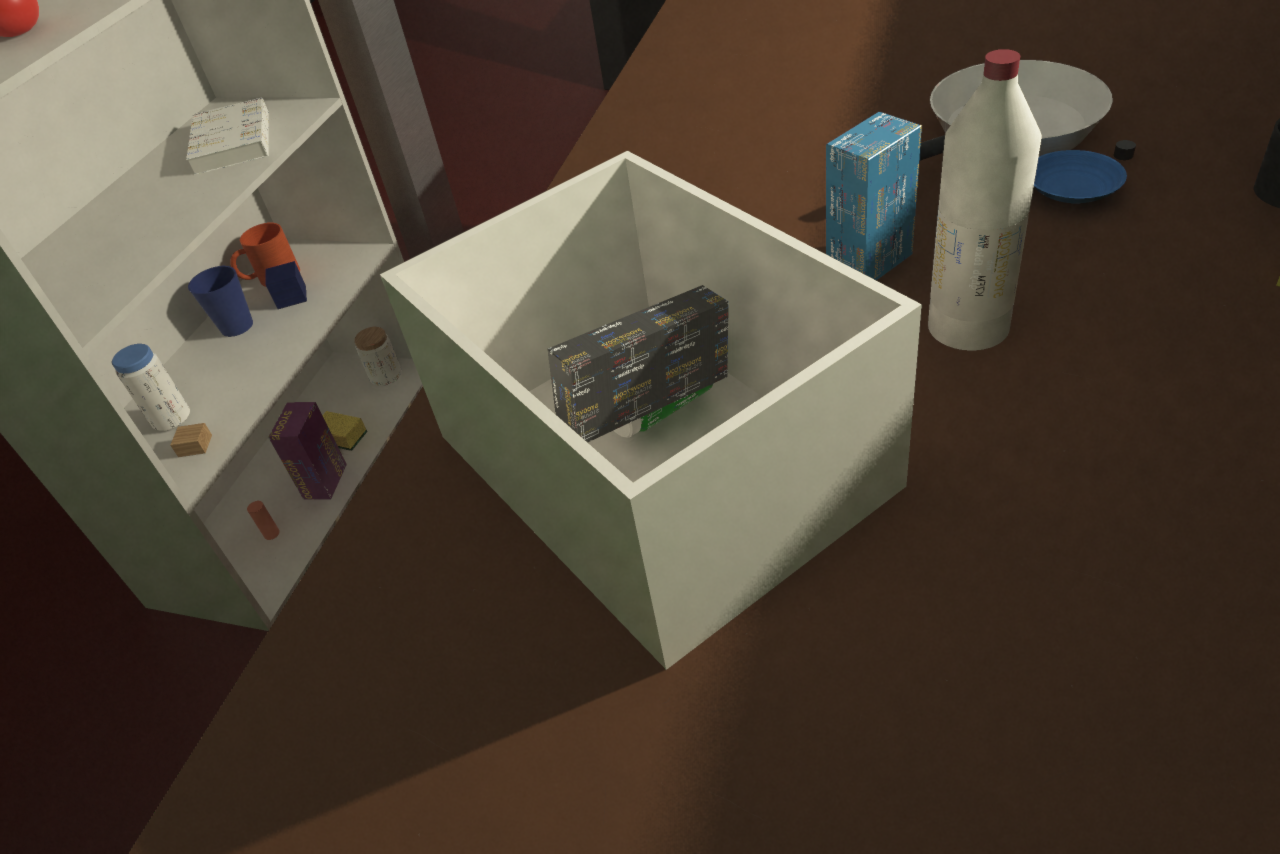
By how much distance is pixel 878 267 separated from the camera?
116.3 centimetres

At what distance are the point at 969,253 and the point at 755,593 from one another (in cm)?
41.7

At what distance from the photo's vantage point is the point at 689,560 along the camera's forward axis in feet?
2.499

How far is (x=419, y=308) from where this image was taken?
87.6 centimetres

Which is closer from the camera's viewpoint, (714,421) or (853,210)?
(714,421)

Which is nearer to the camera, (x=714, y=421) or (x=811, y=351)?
(x=811, y=351)

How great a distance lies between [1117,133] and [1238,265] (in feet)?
1.062

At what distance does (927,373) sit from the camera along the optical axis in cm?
104.5

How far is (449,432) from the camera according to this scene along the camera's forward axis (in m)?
1.037

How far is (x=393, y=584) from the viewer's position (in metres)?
0.934

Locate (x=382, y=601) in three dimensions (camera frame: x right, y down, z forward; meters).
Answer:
(-0.245, 0.166, 0.921)

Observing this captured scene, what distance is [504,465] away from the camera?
0.916 metres

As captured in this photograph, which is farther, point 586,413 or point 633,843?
point 586,413

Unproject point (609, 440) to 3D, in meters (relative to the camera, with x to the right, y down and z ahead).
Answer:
(-0.033, 0.014, 1.033)

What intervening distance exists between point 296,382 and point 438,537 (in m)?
1.343

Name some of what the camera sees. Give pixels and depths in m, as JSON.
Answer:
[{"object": "bottle", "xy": [983, 210], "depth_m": 0.942}, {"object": "box", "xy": [872, 194], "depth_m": 1.081}]

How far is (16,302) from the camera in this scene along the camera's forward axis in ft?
4.064

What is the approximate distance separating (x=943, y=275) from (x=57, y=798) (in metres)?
1.553
